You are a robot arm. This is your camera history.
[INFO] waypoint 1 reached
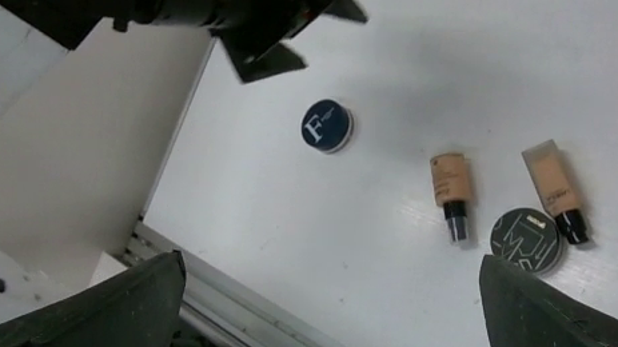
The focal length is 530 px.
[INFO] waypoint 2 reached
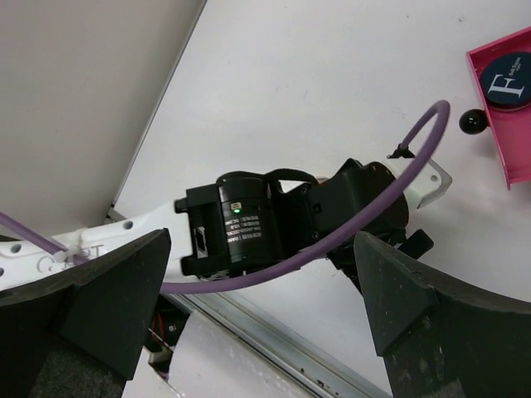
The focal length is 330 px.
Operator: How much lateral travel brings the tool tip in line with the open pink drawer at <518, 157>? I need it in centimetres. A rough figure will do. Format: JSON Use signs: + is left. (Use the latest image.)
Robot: {"left_cm": -28}
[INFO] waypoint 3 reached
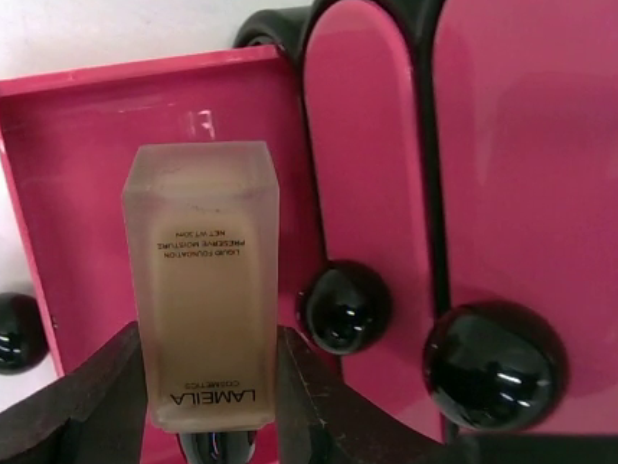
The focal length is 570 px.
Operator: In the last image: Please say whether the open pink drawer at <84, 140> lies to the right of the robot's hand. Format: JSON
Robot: {"value": false}
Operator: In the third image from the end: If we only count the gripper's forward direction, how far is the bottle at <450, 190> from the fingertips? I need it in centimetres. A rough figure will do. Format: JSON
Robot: {"value_cm": 27}
